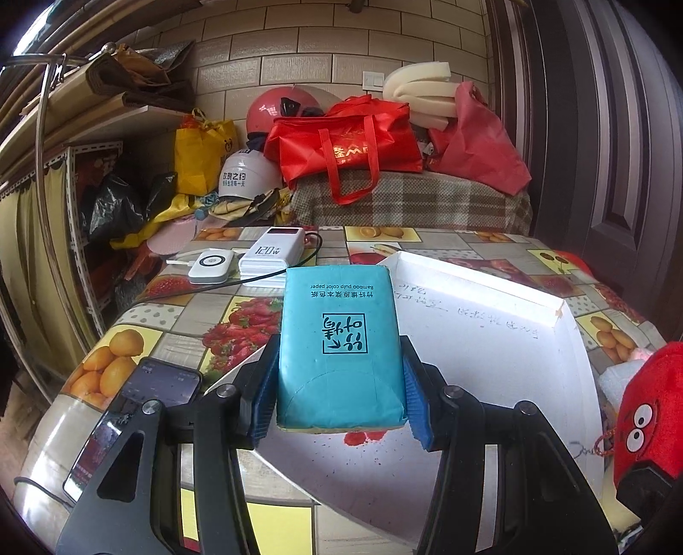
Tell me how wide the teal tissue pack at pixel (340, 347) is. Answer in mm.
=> 46 mm
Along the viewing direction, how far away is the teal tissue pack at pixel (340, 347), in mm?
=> 97 mm
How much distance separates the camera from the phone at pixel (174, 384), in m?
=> 0.170 m
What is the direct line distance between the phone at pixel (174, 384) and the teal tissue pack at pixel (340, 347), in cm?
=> 16.2 cm
